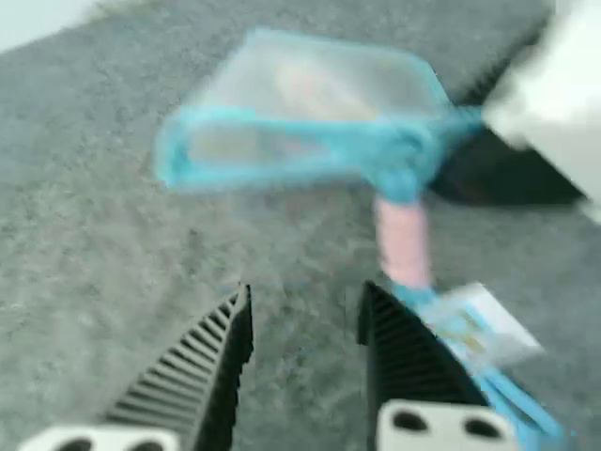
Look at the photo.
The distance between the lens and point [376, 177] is 15.5 cm.
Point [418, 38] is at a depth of 27.1 cm.
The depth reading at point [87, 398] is 18.9 cm.
